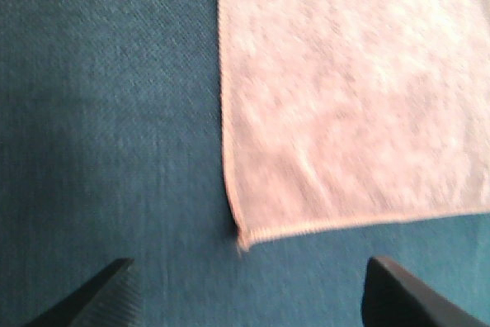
lateral correction for the towel seen at 360,107: right
the towel seen at 360,107 forward separation from the jaw tips along the gripper's pointing direction (centimetres): 15.8
wrist image vertical delta from the gripper's centerline to the towel seen at 360,107 (centimetres): up by 2.3
